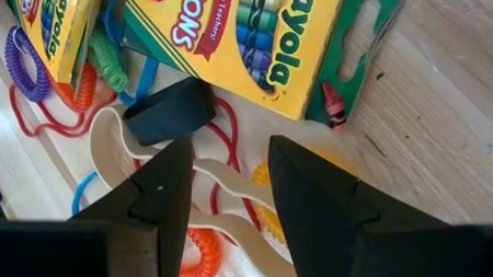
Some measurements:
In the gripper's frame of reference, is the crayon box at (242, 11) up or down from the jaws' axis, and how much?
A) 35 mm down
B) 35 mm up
B) 35 mm up
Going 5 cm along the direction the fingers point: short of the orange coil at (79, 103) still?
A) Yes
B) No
A) Yes
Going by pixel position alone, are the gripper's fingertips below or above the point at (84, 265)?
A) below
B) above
B) above
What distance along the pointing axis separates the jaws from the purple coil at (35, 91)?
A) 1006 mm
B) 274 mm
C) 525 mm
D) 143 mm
D) 143 mm
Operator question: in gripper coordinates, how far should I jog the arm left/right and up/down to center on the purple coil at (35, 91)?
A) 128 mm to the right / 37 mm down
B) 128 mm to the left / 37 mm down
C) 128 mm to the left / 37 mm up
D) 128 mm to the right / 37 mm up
B) 128 mm to the left / 37 mm down
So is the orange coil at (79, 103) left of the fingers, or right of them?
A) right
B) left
B) left
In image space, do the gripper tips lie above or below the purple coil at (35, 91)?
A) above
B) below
B) below
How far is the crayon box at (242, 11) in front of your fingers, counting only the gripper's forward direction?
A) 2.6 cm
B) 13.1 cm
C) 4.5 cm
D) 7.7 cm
C) 4.5 cm
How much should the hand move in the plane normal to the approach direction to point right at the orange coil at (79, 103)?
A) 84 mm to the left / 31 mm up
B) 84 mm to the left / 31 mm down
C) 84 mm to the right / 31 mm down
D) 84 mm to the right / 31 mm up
B) 84 mm to the left / 31 mm down
